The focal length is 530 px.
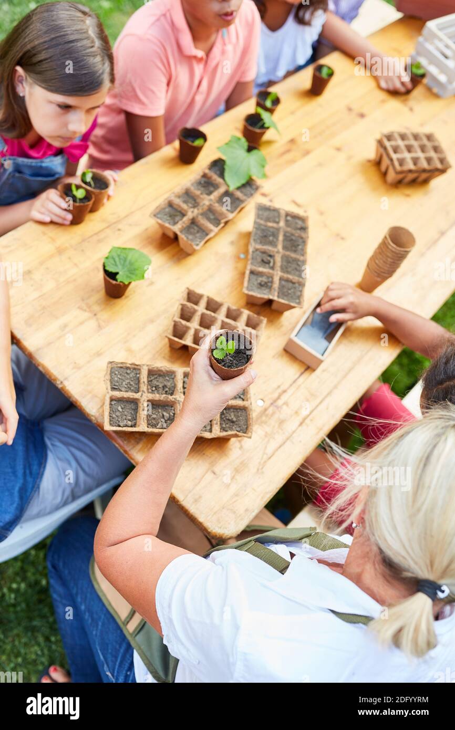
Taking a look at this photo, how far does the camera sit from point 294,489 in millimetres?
2416

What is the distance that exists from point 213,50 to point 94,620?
2.41m

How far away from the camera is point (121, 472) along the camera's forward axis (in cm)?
204

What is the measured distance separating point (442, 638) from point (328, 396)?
0.87 metres

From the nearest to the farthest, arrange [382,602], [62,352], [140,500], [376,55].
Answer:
[382,602] → [140,500] → [62,352] → [376,55]

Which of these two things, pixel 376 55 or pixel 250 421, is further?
pixel 376 55

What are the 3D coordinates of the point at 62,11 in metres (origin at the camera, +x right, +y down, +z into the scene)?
(-0.58, -1.25, 1.87)

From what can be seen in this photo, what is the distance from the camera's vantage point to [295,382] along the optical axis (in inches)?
72.6

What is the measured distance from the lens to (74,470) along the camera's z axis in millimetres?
1912

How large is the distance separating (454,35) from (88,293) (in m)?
2.51

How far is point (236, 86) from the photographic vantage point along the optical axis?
2775mm

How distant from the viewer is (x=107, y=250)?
6.31 feet

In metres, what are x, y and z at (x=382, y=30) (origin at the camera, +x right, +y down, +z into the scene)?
(0.88, -1.90, 3.01)

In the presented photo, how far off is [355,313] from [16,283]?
119cm

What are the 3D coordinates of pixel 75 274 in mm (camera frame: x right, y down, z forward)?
(-534, -318, 1859)

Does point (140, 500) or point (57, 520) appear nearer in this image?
point (140, 500)

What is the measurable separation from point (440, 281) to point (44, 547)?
2153 mm

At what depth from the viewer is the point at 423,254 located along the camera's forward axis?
7.34 feet

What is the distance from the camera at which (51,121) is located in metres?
2.00

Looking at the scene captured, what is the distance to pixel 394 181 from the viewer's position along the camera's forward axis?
2371 mm

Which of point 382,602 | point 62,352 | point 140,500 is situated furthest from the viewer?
point 62,352

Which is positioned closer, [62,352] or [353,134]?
[62,352]

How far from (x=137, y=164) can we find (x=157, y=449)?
130cm
